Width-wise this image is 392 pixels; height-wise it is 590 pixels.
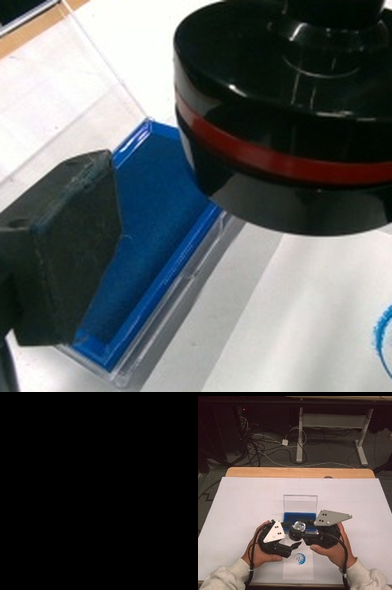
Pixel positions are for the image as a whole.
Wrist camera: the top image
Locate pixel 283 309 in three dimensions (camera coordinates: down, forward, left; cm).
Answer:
(5.1, 16.9, -4.0)

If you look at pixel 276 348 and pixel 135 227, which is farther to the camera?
pixel 135 227

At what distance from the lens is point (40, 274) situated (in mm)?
72

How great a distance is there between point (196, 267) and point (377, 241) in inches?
3.54

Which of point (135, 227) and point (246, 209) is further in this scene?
point (135, 227)

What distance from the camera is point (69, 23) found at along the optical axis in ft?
1.41

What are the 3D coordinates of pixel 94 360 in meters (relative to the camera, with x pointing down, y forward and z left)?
(0.066, 0.159, 0.040)

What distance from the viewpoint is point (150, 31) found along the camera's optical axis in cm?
38.1

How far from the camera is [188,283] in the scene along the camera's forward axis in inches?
7.33

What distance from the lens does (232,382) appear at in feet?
0.51

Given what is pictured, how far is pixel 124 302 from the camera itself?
0.572ft

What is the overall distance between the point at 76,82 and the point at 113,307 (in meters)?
0.23

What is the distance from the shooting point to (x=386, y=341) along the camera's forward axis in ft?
0.49

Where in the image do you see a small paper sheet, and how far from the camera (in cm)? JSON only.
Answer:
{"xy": [294, 331], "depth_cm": 16.1}

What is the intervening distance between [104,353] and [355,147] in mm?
135

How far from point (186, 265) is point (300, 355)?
0.212 ft

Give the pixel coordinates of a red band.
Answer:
[325, 170]

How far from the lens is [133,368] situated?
0.546 ft

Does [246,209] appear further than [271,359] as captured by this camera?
No
